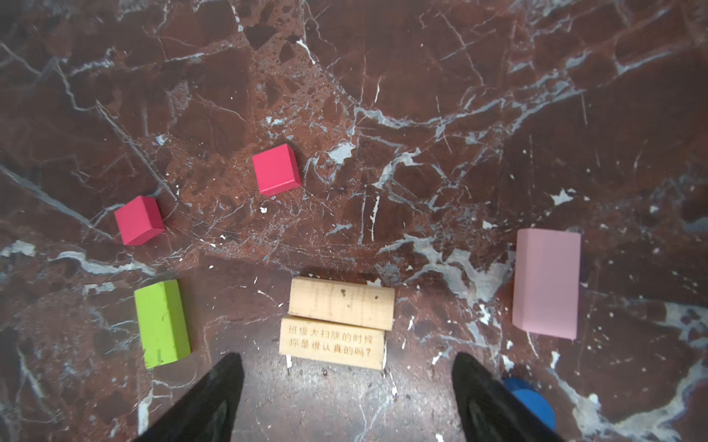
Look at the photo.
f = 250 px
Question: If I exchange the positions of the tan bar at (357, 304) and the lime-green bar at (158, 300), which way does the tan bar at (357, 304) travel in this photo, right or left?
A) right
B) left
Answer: B) left

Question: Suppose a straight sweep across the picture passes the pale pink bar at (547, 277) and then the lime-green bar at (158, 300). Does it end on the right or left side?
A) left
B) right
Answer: A) left

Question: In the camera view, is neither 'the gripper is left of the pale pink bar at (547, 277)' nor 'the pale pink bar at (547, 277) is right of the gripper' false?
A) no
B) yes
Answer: B) yes

